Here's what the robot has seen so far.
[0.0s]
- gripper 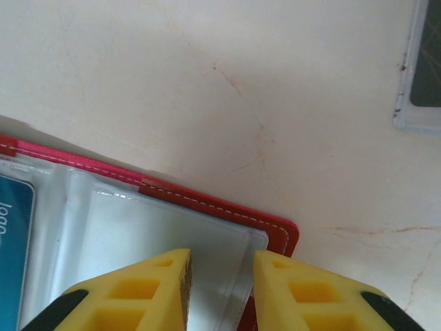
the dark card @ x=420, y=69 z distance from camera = 8 cm
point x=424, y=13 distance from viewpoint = 8 cm
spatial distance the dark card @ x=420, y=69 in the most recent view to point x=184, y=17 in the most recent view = 8 cm
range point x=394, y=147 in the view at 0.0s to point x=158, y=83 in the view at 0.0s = 8 cm
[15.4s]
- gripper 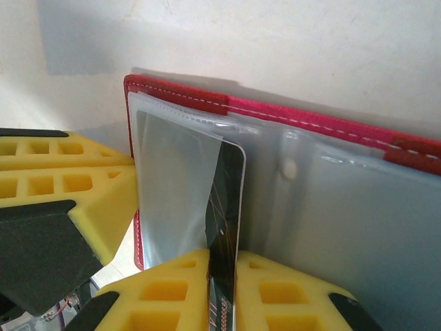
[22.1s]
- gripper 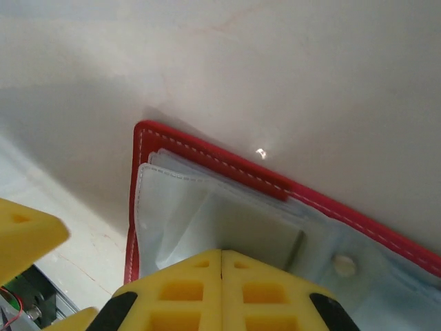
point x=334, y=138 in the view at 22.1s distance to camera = 7 cm
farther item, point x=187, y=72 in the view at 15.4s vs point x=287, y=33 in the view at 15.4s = point x=187, y=72 in the view at 15.4s
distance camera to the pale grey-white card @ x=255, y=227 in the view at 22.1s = 9 cm
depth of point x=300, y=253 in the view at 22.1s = 8 cm
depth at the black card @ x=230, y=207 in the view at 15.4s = 8 cm
